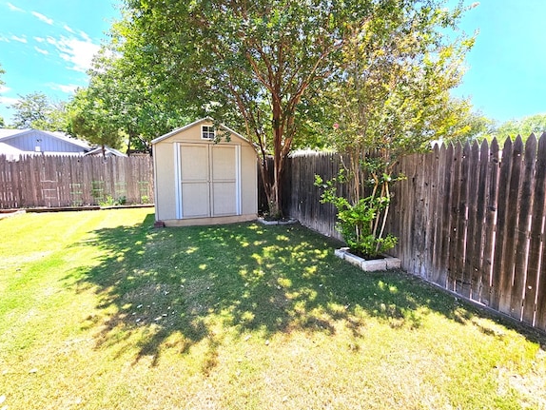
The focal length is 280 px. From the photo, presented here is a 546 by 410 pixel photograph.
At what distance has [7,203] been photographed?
943 cm

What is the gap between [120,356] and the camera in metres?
2.27

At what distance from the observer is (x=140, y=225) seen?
7167 mm

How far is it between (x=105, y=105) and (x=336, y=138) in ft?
40.3

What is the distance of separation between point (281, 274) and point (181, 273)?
1383 millimetres

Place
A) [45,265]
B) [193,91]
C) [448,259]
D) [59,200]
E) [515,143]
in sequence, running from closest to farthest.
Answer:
[515,143]
[448,259]
[45,265]
[193,91]
[59,200]

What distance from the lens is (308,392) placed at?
6.17 feet

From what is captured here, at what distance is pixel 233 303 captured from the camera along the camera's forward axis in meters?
3.09

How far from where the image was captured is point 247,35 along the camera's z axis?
191 inches

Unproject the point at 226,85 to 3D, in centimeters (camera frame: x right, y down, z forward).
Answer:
(-108, -284, 657)

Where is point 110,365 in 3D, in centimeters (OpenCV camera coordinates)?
(-120, 119, 217)

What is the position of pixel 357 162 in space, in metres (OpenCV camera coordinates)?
(1.27, -0.65, 4.15)

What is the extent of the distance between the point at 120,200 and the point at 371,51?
997cm

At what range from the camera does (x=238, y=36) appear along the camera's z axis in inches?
196

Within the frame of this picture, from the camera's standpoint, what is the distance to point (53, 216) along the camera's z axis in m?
8.43

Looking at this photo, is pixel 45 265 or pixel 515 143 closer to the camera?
pixel 515 143

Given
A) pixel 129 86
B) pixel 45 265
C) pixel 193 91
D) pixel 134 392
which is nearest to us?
pixel 134 392

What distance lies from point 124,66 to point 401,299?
436 inches

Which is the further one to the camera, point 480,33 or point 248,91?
point 248,91

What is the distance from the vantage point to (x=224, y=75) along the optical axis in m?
6.31

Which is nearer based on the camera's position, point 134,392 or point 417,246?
point 134,392

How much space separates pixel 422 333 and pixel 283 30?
5005mm

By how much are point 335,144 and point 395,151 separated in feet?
2.84
